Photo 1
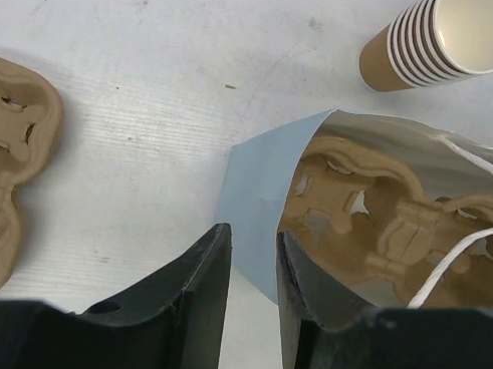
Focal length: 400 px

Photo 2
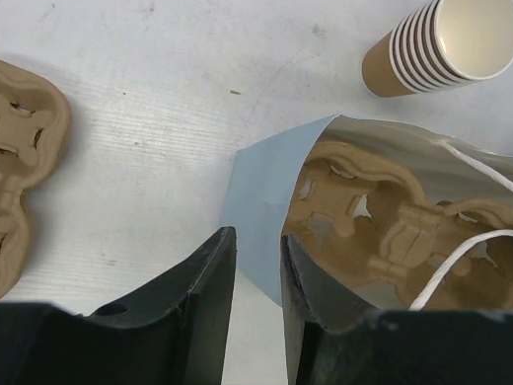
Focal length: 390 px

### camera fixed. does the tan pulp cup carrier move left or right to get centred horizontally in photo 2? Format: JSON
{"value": "right"}

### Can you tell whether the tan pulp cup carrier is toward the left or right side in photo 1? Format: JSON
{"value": "left"}

